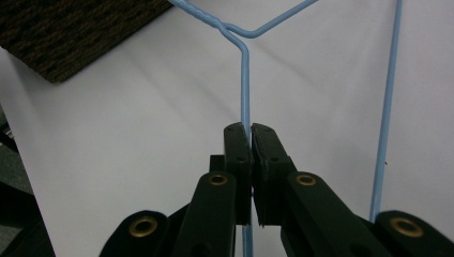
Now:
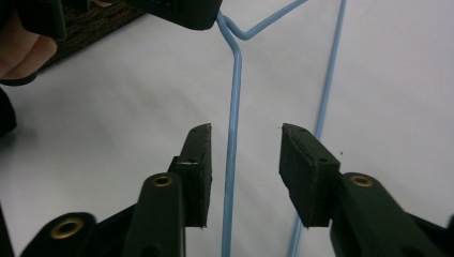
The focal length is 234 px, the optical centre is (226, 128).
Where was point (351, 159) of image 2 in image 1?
[397, 170]
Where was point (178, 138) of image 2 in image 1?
[206, 149]
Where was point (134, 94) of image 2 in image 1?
[158, 102]
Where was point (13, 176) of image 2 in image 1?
[49, 188]
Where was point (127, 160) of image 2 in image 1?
[157, 172]
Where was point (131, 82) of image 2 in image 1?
[154, 89]
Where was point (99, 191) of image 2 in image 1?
[131, 205]
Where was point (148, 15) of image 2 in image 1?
[166, 13]
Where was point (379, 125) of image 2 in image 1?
[430, 132]
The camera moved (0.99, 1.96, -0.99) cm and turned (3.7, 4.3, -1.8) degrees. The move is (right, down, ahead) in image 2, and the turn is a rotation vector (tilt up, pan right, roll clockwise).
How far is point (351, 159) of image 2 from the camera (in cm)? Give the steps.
Same point in image 1: (397, 170)
Lens distortion: small
Without the rotation = (397, 170) rotated by (-3.7, -4.3, 1.8) degrees = (372, 188)
Disparity in y = 188 − 159 = 29 px
Pixels from centre = 188 − 128 = 60 px
Depth = (focal length × move down − pixels from centre × move ahead) / disparity = (234 × 1.96 − 60 × (-0.99)) / 29 = (458.64 − (-59.4)) / 29 = 518.04 / 29 = 17.9 cm
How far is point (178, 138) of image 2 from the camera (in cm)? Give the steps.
Same point in image 1: (206, 149)
Lens distortion: small
Without the rotation = (206, 149) rotated by (-3.7, -4.3, 1.8) degrees = (187, 164)
Disparity in y = 164 − 138 = 26 px
Pixels from centre = 164 − 128 = 36 px
Depth = (focal length × move down − pixels from centre × move ahead) / disparity = (234 × 1.96 − 36 × (-0.99)) / 26 = (458.64 − (-35.64)) / 26 = 494.28 / 26 = 19.0 cm
